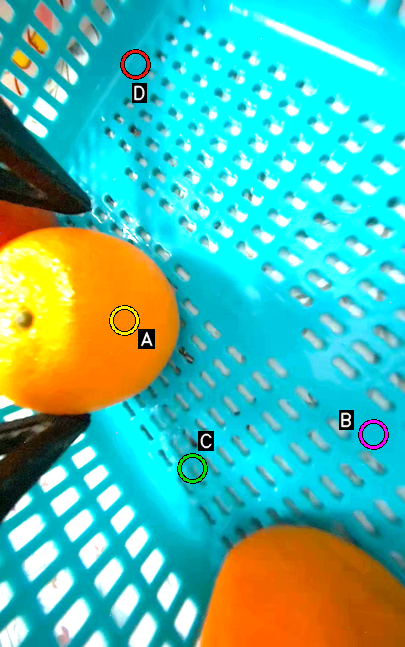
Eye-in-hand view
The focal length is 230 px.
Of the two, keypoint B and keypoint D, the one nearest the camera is keypoint B.
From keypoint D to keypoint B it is 0.206 meters.
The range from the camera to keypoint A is 0.077 meters.
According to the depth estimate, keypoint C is 0.109 meters from the camera.
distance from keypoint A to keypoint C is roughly 0.082 meters
